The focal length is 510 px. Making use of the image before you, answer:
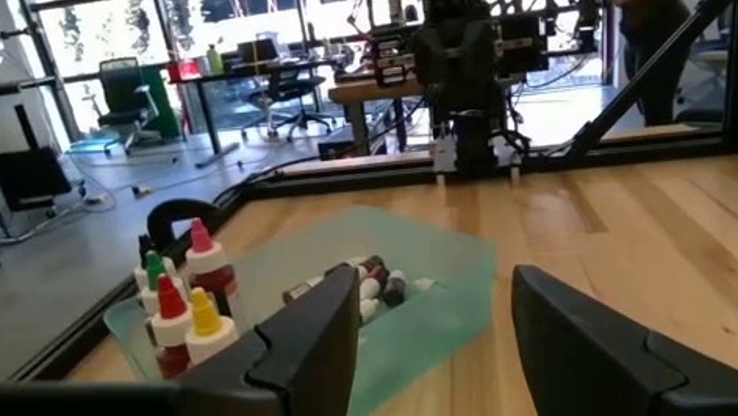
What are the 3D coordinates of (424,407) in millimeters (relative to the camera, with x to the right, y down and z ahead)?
(37, 130, 331)

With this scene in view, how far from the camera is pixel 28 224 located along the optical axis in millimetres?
3801

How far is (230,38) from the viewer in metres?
4.394

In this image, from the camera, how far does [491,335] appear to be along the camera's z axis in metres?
0.390

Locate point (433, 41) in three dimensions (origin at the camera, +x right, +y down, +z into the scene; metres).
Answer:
(0.070, -0.178, 0.536)

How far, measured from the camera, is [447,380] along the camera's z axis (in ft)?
1.152

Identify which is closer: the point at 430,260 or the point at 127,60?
the point at 430,260

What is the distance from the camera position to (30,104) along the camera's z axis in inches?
150.18

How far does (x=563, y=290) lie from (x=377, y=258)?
42.0 centimetres

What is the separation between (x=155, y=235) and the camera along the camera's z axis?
2.360ft

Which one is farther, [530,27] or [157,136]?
[157,136]

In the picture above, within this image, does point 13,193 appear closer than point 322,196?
No

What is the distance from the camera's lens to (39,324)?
239.4 centimetres

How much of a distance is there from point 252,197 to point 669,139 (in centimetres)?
65.0

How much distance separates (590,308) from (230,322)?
0.241 meters

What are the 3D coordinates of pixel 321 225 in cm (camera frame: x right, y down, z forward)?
(-4.6, 1.7, 50.1)

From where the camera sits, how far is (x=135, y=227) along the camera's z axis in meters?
3.506

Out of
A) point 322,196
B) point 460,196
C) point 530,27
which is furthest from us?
point 322,196

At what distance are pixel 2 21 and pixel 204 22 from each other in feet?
4.721

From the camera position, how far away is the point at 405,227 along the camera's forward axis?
46.9 cm

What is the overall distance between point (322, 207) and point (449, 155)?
0.203 metres

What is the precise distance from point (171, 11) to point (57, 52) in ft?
3.692

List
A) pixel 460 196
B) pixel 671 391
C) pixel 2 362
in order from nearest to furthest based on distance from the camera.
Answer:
pixel 671 391 → pixel 460 196 → pixel 2 362
